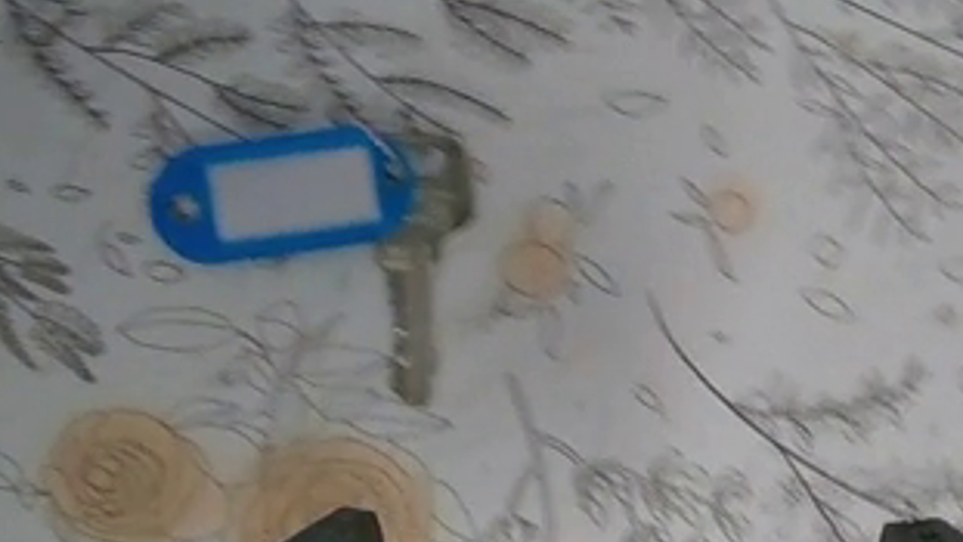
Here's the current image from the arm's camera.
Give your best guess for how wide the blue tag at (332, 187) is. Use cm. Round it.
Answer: About 2 centimeters
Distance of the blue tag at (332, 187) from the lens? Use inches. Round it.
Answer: About 9 inches
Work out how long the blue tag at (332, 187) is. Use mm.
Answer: About 49 millimeters
